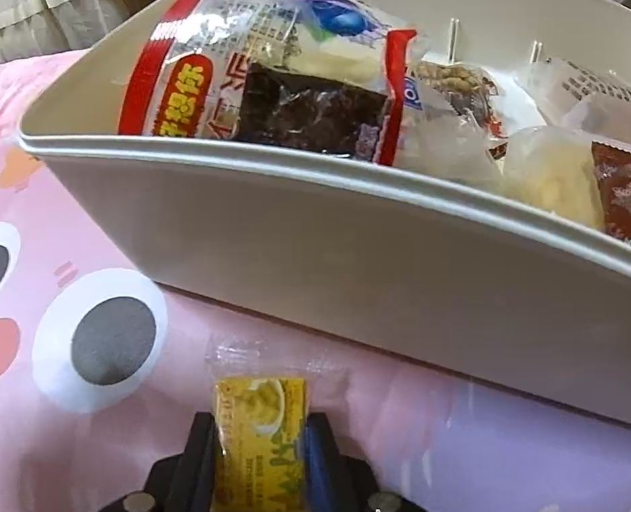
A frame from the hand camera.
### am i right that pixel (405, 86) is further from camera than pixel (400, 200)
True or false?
True

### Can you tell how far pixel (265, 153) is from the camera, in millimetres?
78

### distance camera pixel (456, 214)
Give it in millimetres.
71

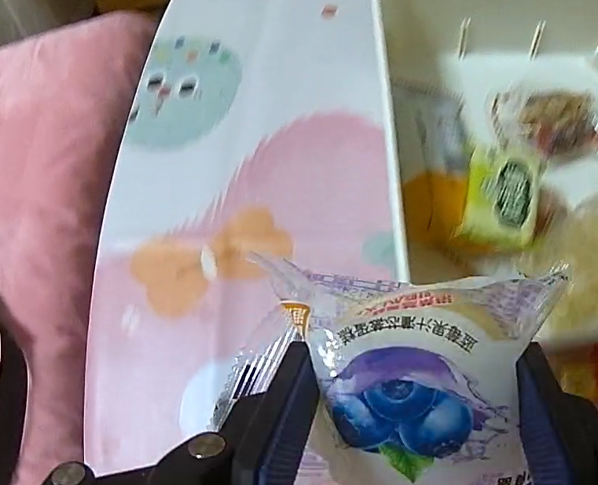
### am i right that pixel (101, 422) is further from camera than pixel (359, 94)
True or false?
False

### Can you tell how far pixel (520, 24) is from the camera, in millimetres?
306

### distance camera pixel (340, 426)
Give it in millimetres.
111

